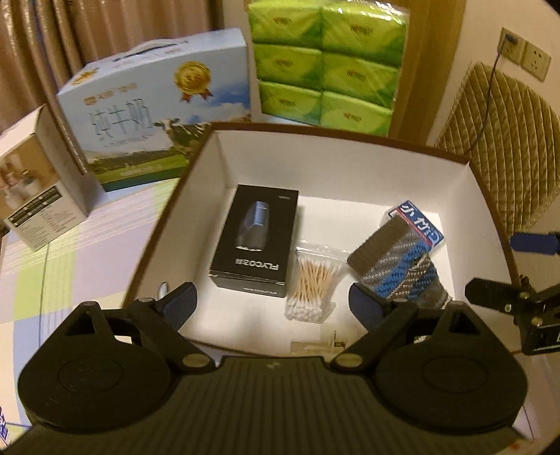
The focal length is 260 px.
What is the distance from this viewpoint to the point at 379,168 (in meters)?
0.31

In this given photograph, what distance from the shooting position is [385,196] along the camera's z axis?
34.5 cm

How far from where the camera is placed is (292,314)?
0.26 meters

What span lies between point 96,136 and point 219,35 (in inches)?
9.08

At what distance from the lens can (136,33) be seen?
0.76m

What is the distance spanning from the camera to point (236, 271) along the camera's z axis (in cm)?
25.8

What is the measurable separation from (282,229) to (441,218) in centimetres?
25.4

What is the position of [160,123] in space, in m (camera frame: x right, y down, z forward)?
(-0.157, -0.138, 0.321)

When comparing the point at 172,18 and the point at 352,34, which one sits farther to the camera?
the point at 172,18

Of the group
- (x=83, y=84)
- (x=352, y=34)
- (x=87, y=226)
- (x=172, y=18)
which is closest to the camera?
(x=83, y=84)

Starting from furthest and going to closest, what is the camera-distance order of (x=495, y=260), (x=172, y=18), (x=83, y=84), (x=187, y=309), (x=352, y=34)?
(x=172, y=18), (x=352, y=34), (x=83, y=84), (x=495, y=260), (x=187, y=309)

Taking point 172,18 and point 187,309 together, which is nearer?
point 187,309

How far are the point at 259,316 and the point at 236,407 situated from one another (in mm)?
236

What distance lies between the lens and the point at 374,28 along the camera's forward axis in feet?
0.93

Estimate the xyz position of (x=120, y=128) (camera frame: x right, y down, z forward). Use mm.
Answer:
(-218, -134, 308)

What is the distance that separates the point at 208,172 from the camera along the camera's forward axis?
11.81 inches

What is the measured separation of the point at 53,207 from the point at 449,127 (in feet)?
3.24

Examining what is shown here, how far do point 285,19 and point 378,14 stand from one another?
0.495ft

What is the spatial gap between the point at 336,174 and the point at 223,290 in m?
0.20

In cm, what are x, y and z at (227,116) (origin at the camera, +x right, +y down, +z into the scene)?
(-6.4, -14.8, 33.7)

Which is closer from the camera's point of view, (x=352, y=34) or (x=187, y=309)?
(x=187, y=309)

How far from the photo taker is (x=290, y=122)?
49.8cm

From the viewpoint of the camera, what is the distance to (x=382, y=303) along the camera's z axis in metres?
0.10
